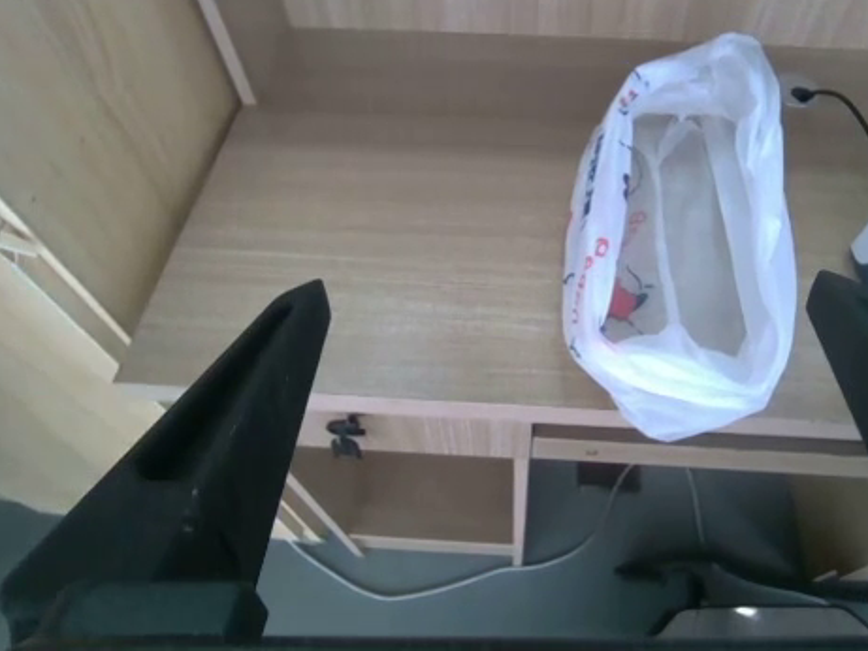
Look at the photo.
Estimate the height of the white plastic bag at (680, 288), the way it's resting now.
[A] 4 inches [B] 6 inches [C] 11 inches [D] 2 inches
A
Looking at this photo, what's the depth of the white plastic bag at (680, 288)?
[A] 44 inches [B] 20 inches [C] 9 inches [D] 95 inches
B
